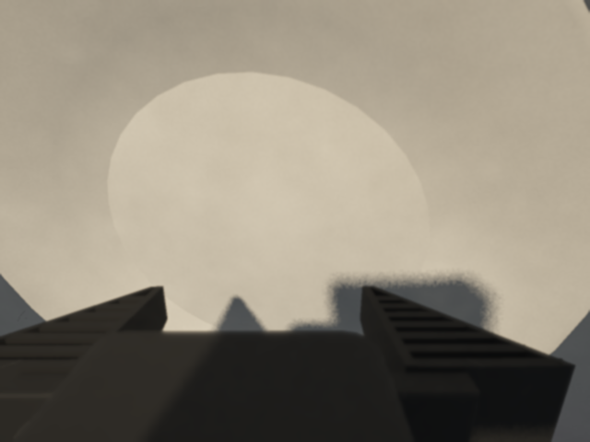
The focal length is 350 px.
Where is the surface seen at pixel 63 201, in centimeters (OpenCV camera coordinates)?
(-10.2, -0.9, 15.2)

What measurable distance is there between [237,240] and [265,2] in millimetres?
94

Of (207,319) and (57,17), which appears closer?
(57,17)

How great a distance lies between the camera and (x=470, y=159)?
0.114 meters

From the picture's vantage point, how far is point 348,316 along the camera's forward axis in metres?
0.174

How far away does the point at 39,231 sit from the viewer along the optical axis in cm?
15.7

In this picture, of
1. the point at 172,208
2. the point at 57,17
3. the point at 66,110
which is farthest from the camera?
the point at 172,208

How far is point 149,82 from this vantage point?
4.74 inches

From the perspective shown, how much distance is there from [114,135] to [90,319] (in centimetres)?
7.5

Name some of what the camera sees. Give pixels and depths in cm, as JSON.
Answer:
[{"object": "plate", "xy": [300, 159], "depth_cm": 13.0}]

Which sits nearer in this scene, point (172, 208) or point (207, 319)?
point (172, 208)

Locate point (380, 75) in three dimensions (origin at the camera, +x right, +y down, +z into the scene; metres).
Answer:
(0.026, -0.044, 0.105)

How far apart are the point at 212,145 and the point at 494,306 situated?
0.129 meters

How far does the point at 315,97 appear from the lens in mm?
116

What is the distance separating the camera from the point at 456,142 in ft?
0.368

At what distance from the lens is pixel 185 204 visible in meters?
0.150

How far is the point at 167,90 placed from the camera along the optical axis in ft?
0.402

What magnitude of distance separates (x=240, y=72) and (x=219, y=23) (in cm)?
1.6
